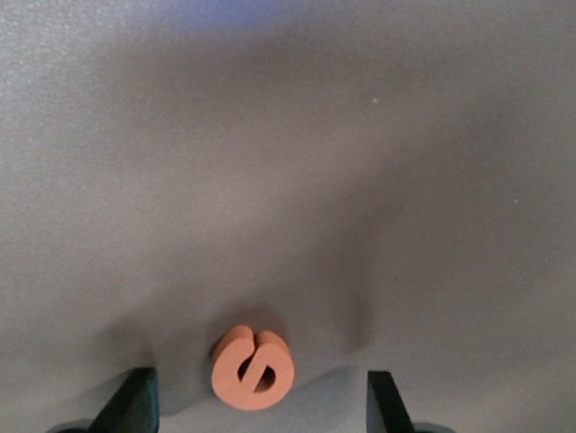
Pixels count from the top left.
Is the distance from the camera to the point at x=510, y=326 greater than the distance to the point at x=453, y=77?
Answer:
yes
distance the point at x=145, y=352 and the point at x=510, y=326
Answer:
122 millimetres
Which is nearest the camera out of the point at x=119, y=132 and the point at x=145, y=352?
Answer:
the point at x=119, y=132
Is the point at x=72, y=41 at a shallower depth than the point at x=470, y=353?
Answer:
yes
What's the z-distance of the point at x=240, y=211 from the camera?
Answer:
140 millimetres
Roughly how far is the point at x=453, y=77 from the point at x=119, y=132 in the actual scene?
Answer:
93 millimetres
dist the point at x=72, y=41 to the point at x=470, y=353?
Answer:
155 millimetres
